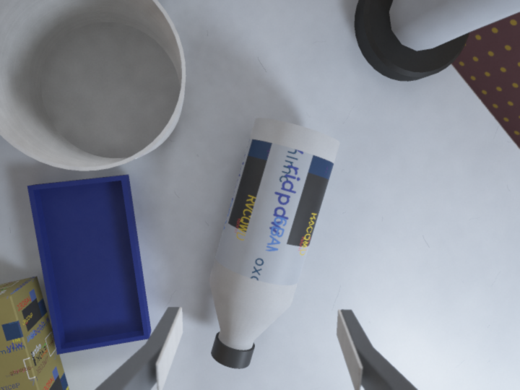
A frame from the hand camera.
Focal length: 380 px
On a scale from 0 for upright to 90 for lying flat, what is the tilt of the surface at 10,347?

90 deg

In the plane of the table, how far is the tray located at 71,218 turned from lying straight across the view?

84 deg

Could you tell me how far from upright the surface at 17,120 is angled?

3 deg

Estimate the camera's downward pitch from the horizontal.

79 deg

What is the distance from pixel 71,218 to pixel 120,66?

116 mm

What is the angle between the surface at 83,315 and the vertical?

90 deg

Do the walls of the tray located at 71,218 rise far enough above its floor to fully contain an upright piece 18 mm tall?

No

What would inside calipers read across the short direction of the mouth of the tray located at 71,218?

59 mm

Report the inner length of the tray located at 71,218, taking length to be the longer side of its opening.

118 mm

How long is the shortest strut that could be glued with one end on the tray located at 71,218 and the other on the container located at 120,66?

10 mm

